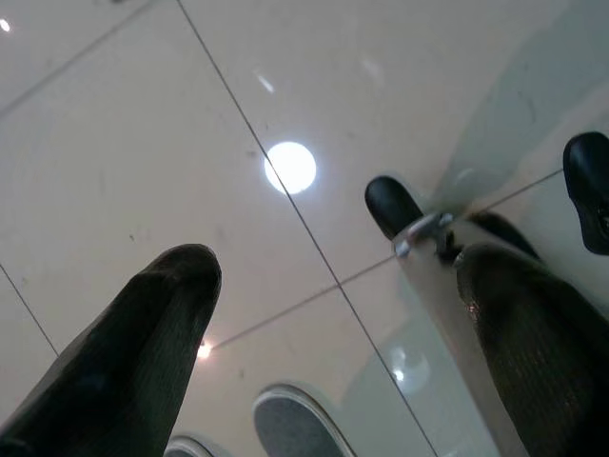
For the point at (x=266, y=122) and the point at (x=223, y=441), whose distance to the camera is larger? point at (x=223, y=441)
Could you work out the distance between the point at (x=163, y=411) and the point at (x=310, y=320)? Measure in centimetres. 63.1
I'm checking: the point at (x=328, y=52) further than 46 cm from the camera? yes
dist the point at (x=223, y=441) to the point at (x=266, y=122)? Measure in centimetres. 62.1
Please tell me the depth of the point at (x=182, y=22) as seen from the camera. Measure in centimetres. 63.7
